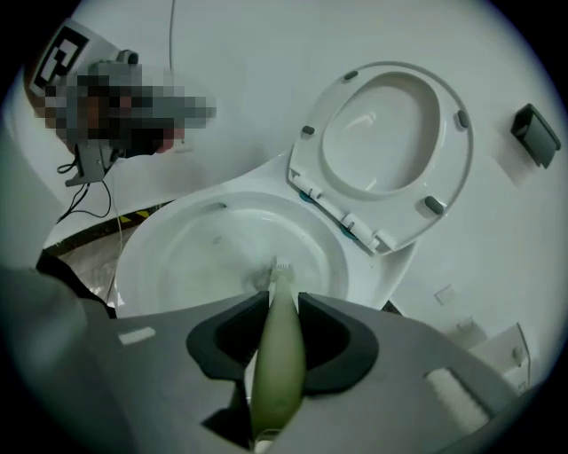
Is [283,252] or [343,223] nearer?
[343,223]

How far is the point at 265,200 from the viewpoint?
335 mm

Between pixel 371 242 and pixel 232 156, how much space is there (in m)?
0.793

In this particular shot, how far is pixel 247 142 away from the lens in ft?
2.255

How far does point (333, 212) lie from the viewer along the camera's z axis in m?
0.295

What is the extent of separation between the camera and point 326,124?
0.262 meters

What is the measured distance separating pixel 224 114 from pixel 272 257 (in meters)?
0.705

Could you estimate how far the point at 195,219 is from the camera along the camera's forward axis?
256 millimetres

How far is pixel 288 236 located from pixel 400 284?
0.617 m

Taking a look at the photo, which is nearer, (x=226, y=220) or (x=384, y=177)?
(x=384, y=177)

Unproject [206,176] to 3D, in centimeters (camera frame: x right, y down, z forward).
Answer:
(-44.2, -29.2, 66.6)

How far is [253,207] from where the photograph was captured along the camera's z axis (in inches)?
13.47

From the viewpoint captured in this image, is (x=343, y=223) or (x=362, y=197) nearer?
(x=362, y=197)

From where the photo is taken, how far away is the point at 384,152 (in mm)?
216

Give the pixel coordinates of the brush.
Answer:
[277, 345]

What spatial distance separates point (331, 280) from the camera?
0.259 m

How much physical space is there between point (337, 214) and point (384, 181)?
12.1cm

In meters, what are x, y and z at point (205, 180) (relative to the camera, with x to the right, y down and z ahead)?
(-0.454, -0.271, 0.679)
